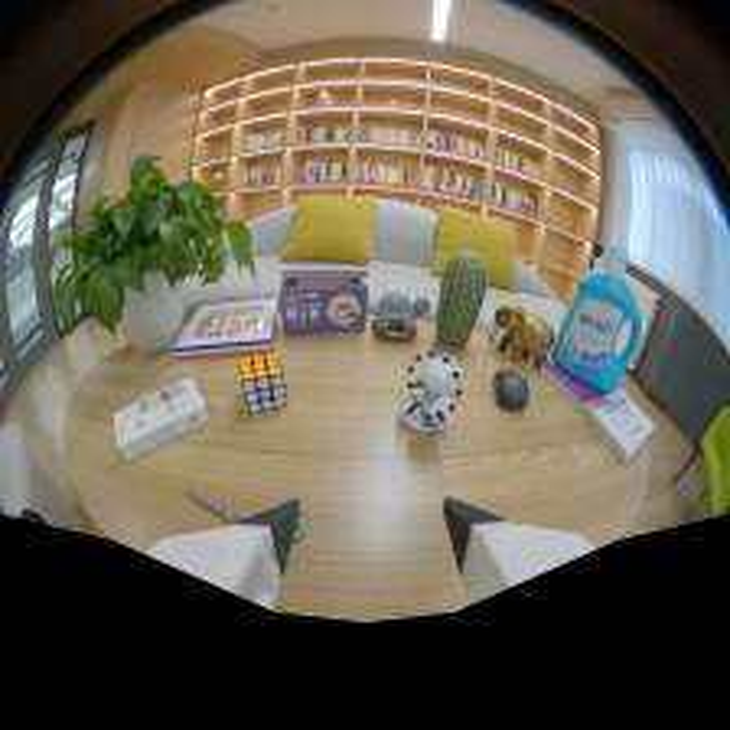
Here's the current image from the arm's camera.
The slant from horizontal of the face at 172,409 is 1°.
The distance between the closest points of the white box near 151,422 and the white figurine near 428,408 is 252mm.
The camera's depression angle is 34°.
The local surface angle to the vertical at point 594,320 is 0°.
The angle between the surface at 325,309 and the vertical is 3°.
